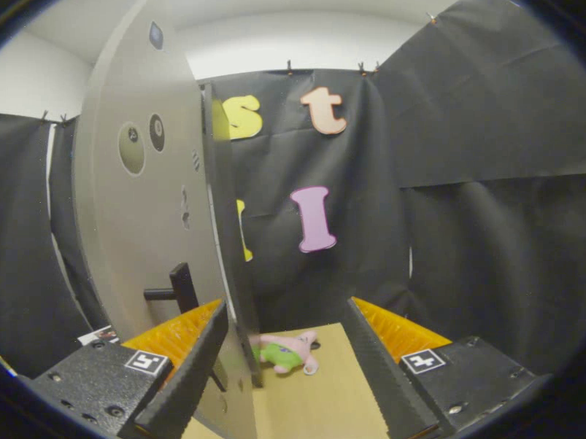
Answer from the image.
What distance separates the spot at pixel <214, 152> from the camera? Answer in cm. 44.4cm.
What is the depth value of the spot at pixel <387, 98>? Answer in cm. Around 94.1cm.
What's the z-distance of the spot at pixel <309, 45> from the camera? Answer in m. Roughly 1.011m from the viewpoint.
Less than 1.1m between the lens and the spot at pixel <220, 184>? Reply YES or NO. YES
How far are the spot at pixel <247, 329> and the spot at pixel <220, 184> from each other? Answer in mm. Looks like 396mm.
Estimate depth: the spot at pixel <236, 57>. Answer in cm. Estimated at 99.8cm.
